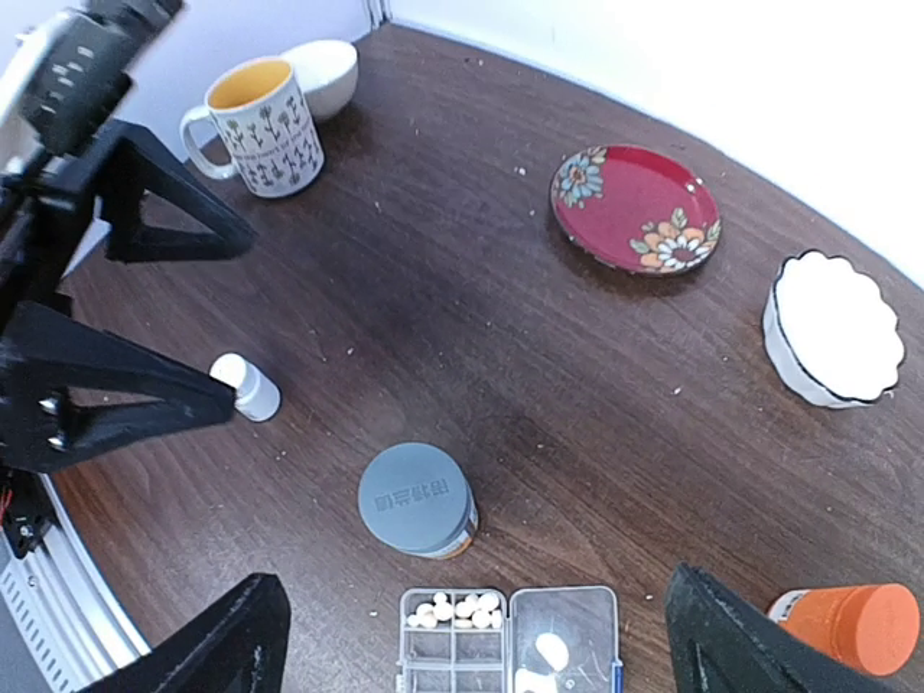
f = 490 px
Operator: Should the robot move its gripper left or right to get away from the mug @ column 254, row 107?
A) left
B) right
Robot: B
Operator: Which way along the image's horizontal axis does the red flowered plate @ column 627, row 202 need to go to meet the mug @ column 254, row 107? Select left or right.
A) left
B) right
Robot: A
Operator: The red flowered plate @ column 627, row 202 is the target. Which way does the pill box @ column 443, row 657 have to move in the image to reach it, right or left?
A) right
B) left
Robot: A
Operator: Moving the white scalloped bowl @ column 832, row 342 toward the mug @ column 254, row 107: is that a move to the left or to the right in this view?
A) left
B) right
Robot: A
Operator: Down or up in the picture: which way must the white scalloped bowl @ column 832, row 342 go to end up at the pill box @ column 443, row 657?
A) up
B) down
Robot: B
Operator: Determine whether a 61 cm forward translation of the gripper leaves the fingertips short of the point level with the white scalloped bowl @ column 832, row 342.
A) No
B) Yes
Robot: A
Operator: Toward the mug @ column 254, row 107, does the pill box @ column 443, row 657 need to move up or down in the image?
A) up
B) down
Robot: A
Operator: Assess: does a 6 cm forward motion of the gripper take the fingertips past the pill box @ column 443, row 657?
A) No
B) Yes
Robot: A
